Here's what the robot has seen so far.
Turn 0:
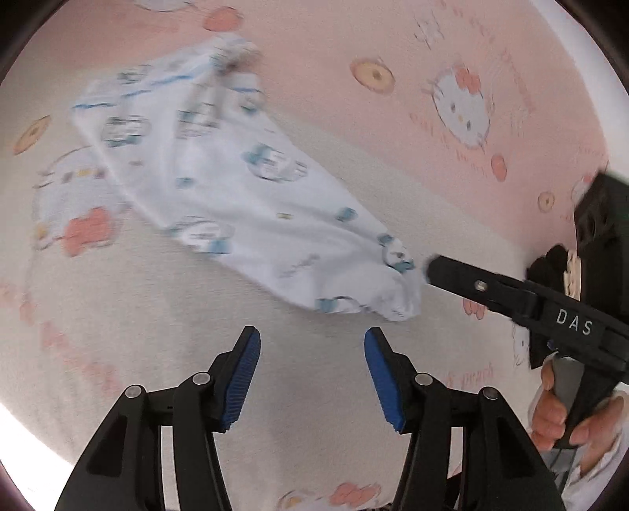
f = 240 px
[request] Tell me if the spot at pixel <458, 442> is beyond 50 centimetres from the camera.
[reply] no
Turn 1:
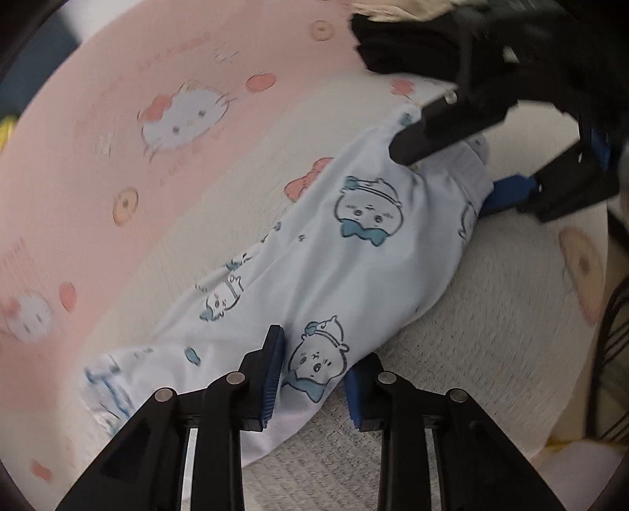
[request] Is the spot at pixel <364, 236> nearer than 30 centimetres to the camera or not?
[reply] yes
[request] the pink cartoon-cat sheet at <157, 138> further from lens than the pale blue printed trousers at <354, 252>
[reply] yes
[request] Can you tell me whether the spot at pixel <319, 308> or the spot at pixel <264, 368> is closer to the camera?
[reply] spot at pixel <264, 368>
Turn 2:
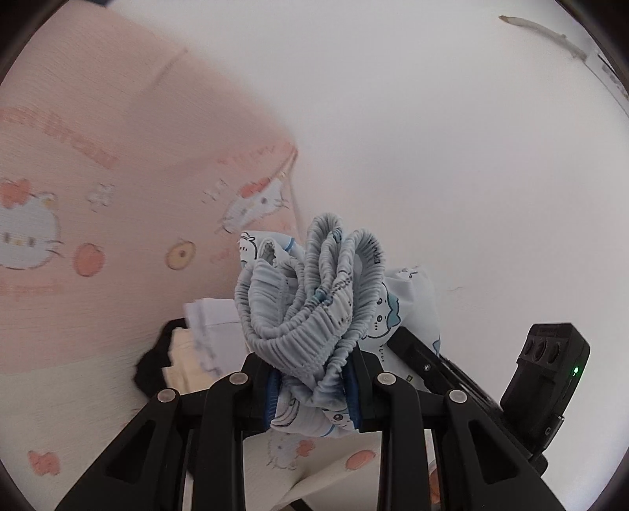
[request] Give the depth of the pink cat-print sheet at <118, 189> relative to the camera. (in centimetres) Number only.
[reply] 32
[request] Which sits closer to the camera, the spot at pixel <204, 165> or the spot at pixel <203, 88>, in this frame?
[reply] spot at pixel <203, 88>
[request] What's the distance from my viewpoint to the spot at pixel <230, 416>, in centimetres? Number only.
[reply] 6
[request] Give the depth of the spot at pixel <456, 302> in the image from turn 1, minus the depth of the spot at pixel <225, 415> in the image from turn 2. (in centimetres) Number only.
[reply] 7
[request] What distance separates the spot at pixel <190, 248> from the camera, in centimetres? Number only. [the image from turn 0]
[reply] 18
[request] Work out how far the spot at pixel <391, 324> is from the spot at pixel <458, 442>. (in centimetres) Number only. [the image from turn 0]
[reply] 23
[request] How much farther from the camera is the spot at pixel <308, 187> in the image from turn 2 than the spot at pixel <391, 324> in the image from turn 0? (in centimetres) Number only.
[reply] 38
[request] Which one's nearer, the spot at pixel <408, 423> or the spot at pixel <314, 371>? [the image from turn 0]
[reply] spot at pixel <408, 423>
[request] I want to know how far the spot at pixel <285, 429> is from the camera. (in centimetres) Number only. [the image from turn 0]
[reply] 17
